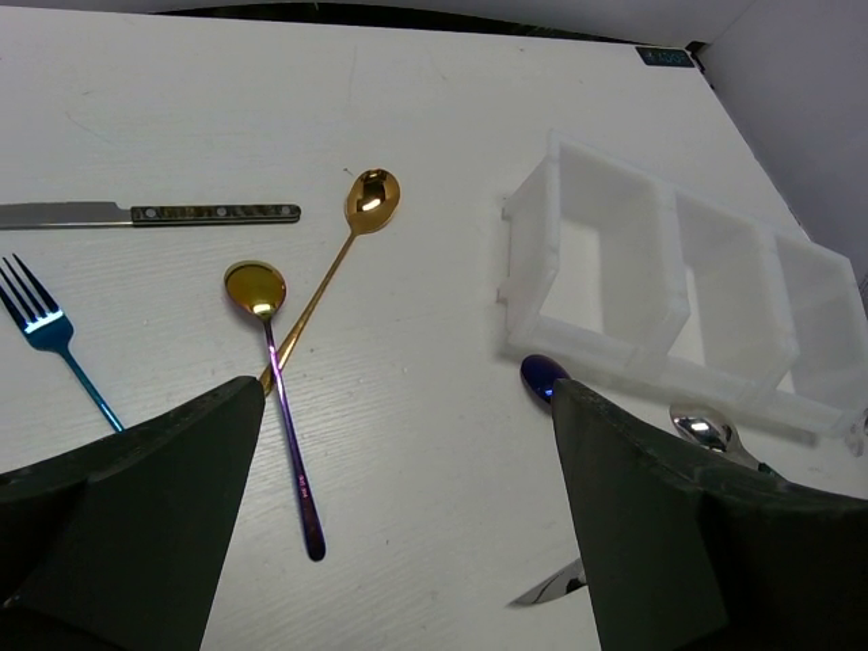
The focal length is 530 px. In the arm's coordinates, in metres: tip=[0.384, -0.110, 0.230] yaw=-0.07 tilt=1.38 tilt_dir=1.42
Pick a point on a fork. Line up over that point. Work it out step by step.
Fork: pixel (44, 324)
Where the gripper would land: (285, 509)
Offset right in the picture ≈ -0.155 m
Offset up in the picture ≈ 0.094 m
Picture right, in the arm's axes = (cos(yaw), sin(yaw)) = (cos(-0.07), sin(-0.07)) = (0.998, -0.070)
Picture up, in the arm's axes = (-sin(yaw), cos(yaw)) = (0.070, 0.998)
Move = offset right × picture right + offset up × picture up = -0.155 × (0.998, -0.070) + 0.094 × (0.070, 0.998) = (-0.148, 0.105) m
New position = tip + move = (0.384, -0.110) + (-0.148, 0.105) = (0.236, -0.005) m
Length of the move = √((-0.148)² + 0.105²) = 0.181 m
Lined up before the move (within 0.02 m)? 0.181 ≥ 0.02, so no
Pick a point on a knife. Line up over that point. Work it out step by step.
Knife: pixel (76, 213)
Where the gripper would land: (285, 509)
Offset right in the picture ≈ -0.161 m
Offset up in the picture ≈ 0.177 m
Picture right, in the arm's axes = (cos(yaw), sin(yaw)) = (cos(-0.07), sin(-0.07)) = (0.998, -0.070)
Picture up, in the arm's axes = (-sin(yaw), cos(yaw)) = (0.070, 0.998)
Move = offset right × picture right + offset up × picture up = -0.161 × (0.998, -0.070) + 0.177 × (0.070, 0.998) = (-0.148, 0.188) m
New position = tip + move = (0.384, -0.110) + (-0.148, 0.188) = (0.236, 0.078) m
Length of the move = √((-0.148)² + 0.188²) = 0.239 m
Lined up before the move (within 0.02 m)? 0.239 ≥ 0.02, so no
